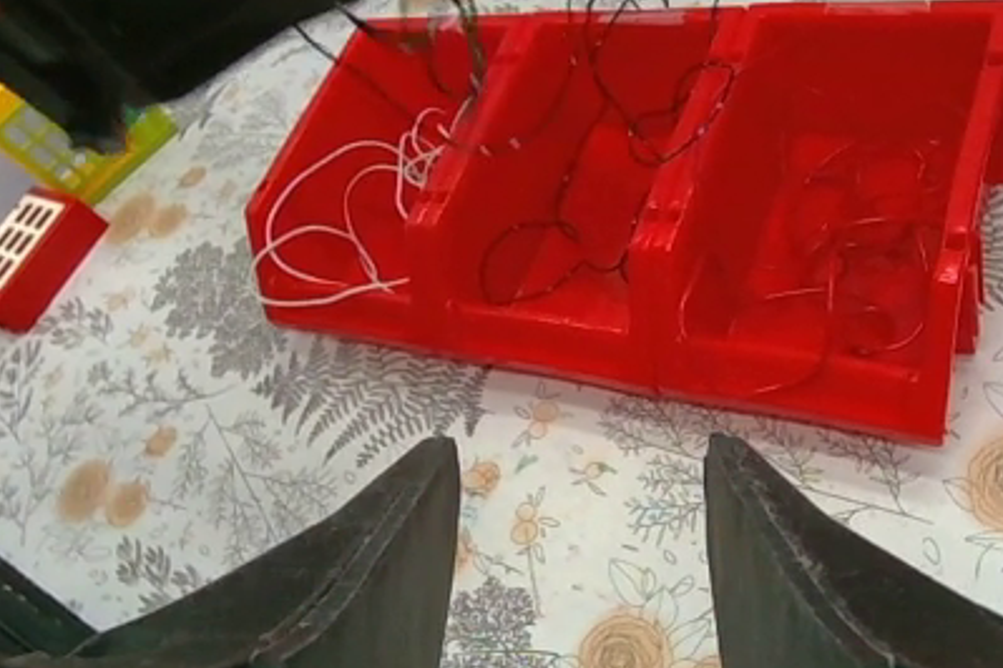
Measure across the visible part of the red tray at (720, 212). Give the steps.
Actual size ≈ 18.1 cm
Edge pixels: (596, 381), (662, 11)
Size in pixels = √((662 - 596)² + (381 - 11)²) = 376 px
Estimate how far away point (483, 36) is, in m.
0.528
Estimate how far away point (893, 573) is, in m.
0.092
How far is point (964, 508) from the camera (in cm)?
38.0
